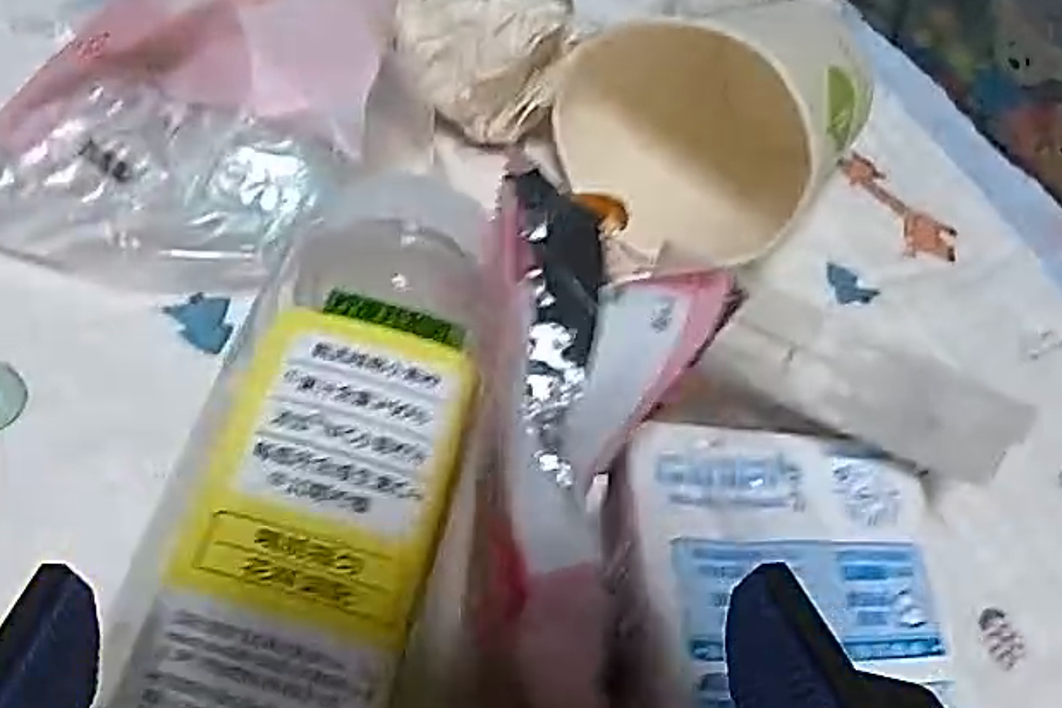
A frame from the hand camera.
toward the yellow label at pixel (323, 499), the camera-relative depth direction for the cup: closer
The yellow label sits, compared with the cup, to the left in the photo.
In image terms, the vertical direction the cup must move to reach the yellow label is down.
